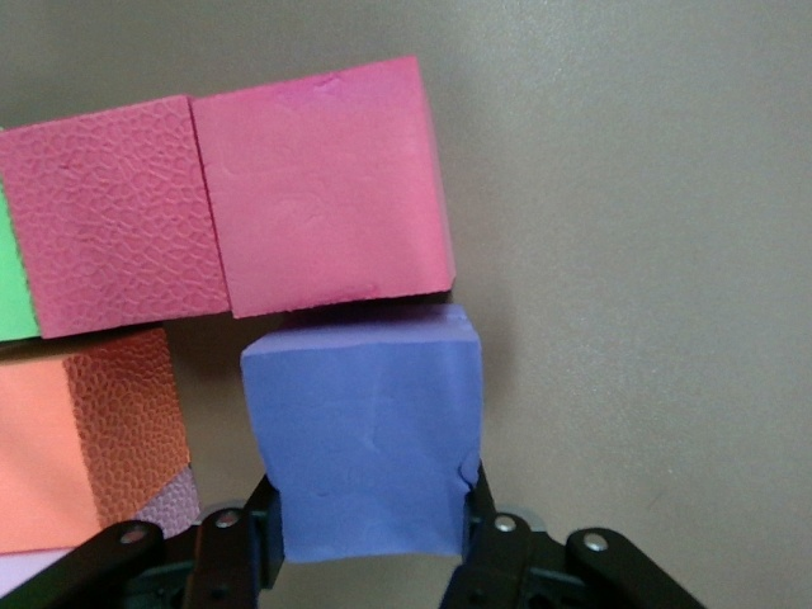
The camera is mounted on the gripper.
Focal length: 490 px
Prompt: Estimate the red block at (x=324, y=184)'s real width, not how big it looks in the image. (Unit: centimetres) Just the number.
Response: 6.1

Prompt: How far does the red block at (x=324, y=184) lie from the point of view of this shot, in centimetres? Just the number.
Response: 12.7

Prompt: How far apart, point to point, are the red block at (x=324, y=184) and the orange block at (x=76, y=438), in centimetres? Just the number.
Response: 10.7

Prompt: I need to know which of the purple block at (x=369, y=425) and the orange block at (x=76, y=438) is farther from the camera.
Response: orange block

